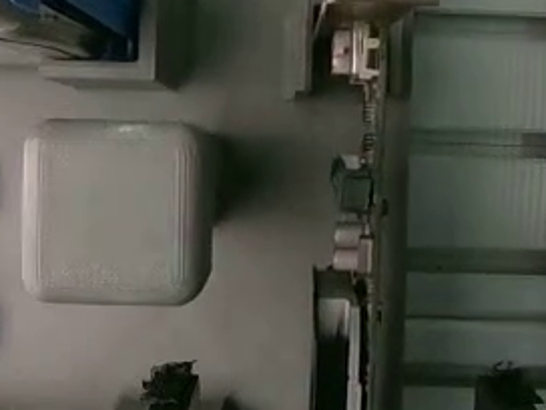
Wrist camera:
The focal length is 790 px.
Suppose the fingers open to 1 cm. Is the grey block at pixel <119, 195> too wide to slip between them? yes
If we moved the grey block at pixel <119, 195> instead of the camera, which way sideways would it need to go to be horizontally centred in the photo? right
